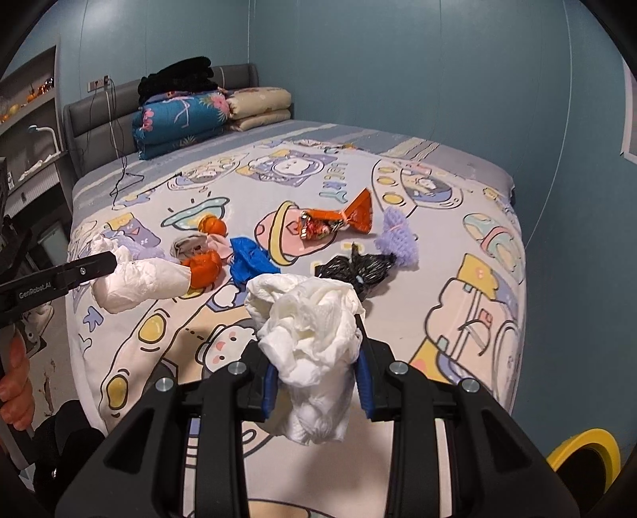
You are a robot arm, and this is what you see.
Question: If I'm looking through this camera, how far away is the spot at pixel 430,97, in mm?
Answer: It's about 1173 mm away.

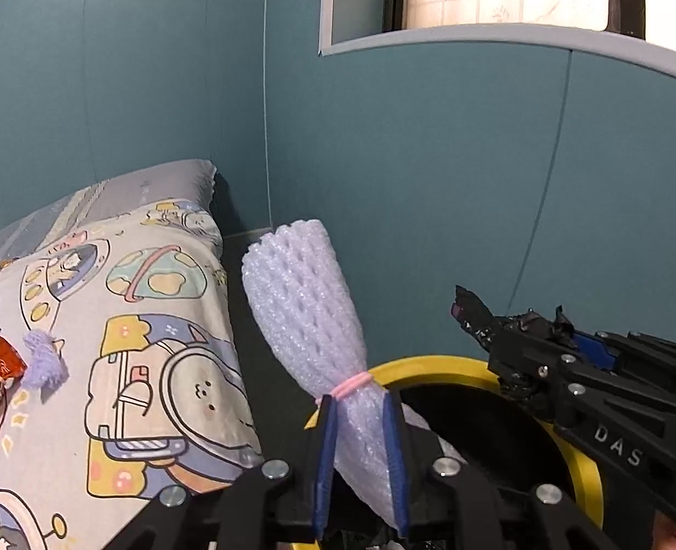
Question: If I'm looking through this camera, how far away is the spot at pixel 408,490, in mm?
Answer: It's about 64 mm away.

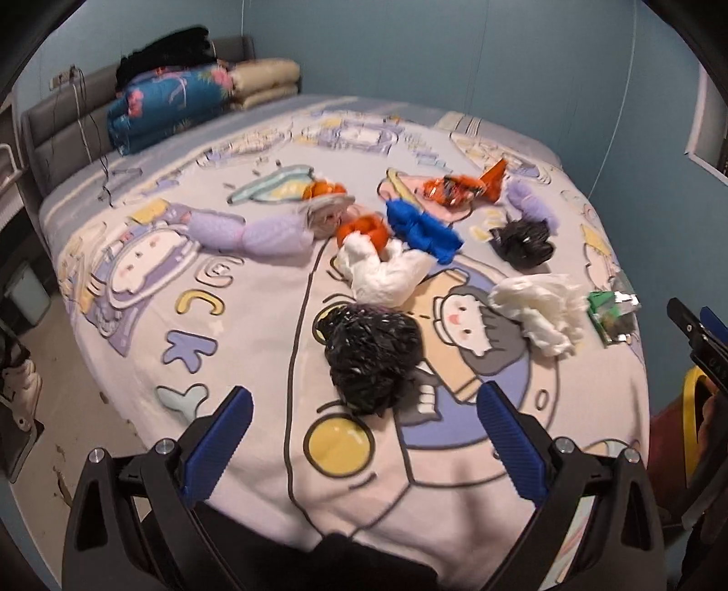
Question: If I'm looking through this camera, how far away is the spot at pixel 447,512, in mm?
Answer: It's about 140 mm away.

